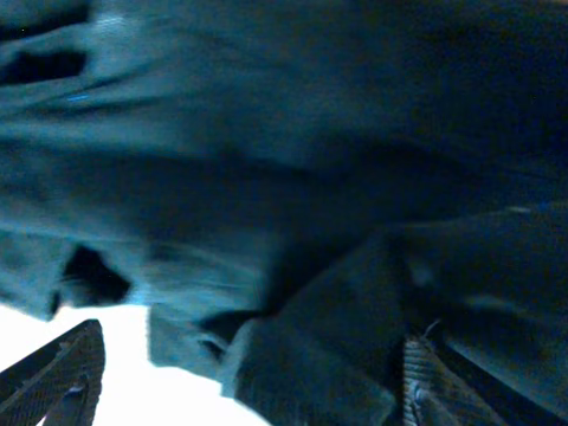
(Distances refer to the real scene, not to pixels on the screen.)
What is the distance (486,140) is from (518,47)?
0.081 ft

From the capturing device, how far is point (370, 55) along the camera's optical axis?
0.362 feet

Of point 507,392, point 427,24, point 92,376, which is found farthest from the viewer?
point 427,24

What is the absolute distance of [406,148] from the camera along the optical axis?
0.385ft

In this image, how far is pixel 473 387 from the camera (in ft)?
0.219

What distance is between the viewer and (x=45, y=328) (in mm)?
197

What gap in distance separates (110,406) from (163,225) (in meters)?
0.154

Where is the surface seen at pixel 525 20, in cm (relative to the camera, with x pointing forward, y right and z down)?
(10.4, 6.2, -5.0)

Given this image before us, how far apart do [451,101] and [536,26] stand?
0.025 metres

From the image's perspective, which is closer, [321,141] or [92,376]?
[92,376]

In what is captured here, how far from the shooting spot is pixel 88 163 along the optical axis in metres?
0.123

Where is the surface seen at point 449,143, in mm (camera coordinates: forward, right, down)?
(117, 48, -20)

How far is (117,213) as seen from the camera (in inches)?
4.82

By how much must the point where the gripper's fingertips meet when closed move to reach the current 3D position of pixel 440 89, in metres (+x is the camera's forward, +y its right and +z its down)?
(0.019, 0.053, -0.070)

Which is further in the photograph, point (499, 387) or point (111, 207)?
point (111, 207)

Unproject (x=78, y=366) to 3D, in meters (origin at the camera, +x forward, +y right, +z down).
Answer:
(0.078, -0.044, 0.033)

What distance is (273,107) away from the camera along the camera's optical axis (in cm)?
11.5

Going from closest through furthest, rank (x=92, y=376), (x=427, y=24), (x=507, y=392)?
(x=507, y=392) → (x=92, y=376) → (x=427, y=24)

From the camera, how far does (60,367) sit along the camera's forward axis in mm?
71

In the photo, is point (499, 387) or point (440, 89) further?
point (440, 89)

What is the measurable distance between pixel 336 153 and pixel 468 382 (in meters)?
0.070

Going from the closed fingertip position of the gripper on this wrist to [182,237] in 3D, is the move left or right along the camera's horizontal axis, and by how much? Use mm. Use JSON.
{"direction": "left", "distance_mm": 24}

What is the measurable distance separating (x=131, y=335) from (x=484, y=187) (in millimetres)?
165

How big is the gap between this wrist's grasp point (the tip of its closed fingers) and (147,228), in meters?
0.053

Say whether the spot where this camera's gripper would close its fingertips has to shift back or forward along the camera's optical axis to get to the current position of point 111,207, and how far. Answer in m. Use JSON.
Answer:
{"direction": "forward", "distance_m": 0.028}

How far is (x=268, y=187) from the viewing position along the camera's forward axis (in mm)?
120
